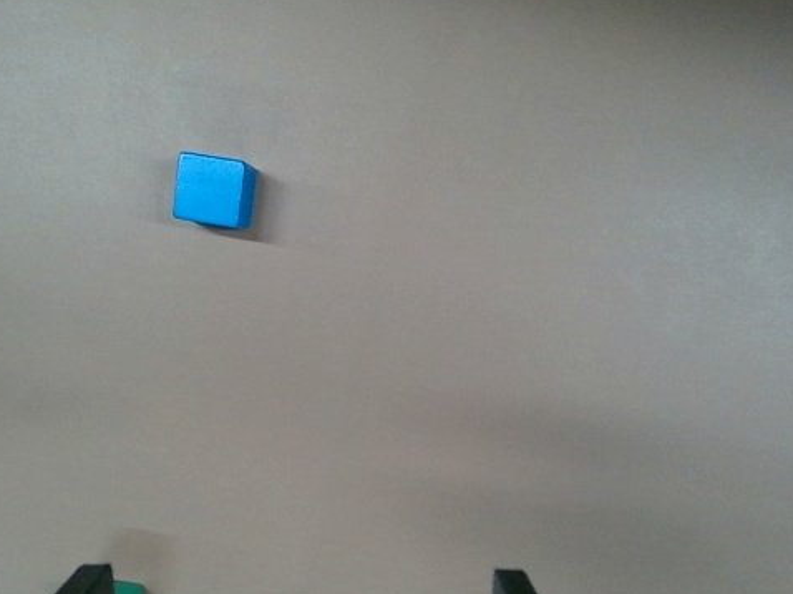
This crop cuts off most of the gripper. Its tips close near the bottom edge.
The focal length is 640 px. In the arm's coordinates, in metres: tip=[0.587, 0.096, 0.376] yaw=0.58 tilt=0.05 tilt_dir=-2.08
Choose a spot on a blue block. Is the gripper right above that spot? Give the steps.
Blue block: at (213, 186)
Going straight down, the gripper lands at: (353, 360)
Error right in the image ≈ -0.100 m
Error up in the image ≈ 0.138 m
Image right, in the arm's axes = (cos(yaw), sin(yaw)) = (cos(0.58), sin(0.58)) = (0.836, 0.548)
Image up, in the arm's axes = (-sin(yaw), cos(yaw)) = (-0.548, 0.836)
Move = error right × image right + error up × image up = -0.100 × (0.836, 0.548) + 0.138 × (-0.548, 0.836) = (-0.159, 0.061) m
Target = tip + move = (0.587, 0.096) + (-0.159, 0.061) = (0.428, 0.157) m
Length of the move = √((-0.159)² + 0.061²) = 0.170 m
Lined up (within 0.02 m)? 0.170 ≥ 0.02, so no
